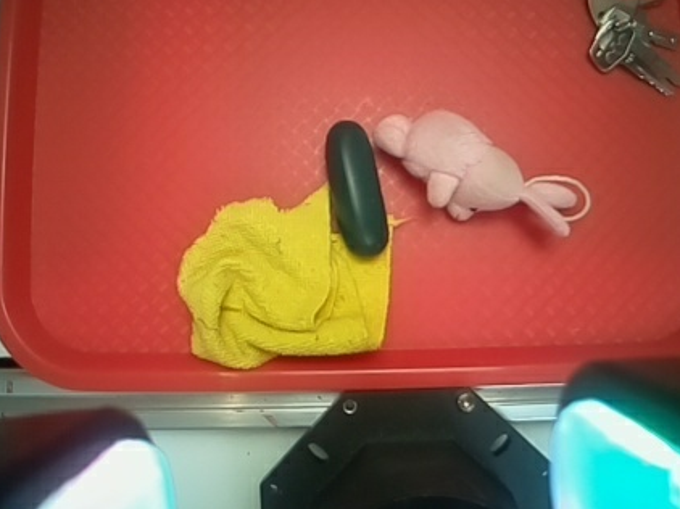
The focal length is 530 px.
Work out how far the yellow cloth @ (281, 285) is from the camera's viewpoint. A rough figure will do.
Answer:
I'd say 27 cm.
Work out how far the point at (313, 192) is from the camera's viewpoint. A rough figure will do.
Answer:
I'd say 29 cm.
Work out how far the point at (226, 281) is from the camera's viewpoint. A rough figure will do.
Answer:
I'd say 27 cm.
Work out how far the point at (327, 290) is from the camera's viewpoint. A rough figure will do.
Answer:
I'd say 27 cm.
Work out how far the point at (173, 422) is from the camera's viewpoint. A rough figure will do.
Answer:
I'd say 29 cm.
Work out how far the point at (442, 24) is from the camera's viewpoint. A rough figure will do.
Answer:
I'd say 29 cm.
